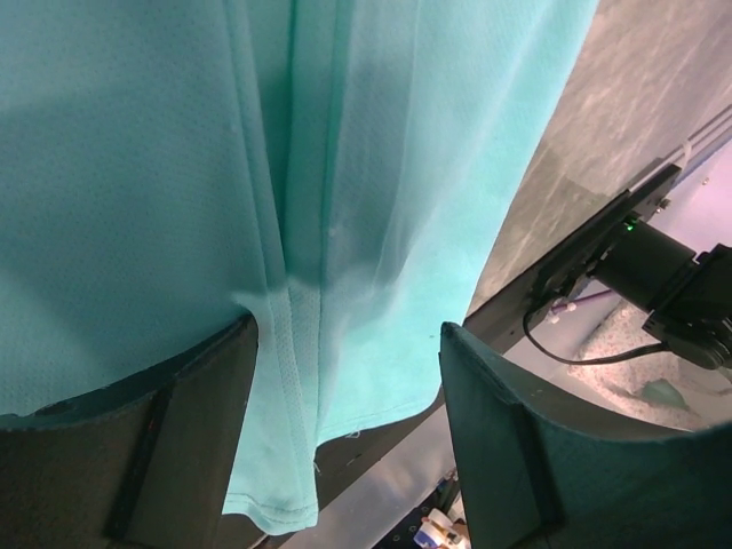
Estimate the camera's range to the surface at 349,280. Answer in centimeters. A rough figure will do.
Approximately 16 centimeters.
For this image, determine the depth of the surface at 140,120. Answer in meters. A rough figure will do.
I'd say 0.09 meters.
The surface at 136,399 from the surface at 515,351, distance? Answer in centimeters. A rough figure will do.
Best guess: 44 centimeters.
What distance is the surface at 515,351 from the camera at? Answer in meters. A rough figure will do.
Looks like 0.46 meters.
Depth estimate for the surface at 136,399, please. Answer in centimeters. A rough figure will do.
It's 8 centimeters away.
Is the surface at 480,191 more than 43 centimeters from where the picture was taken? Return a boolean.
false
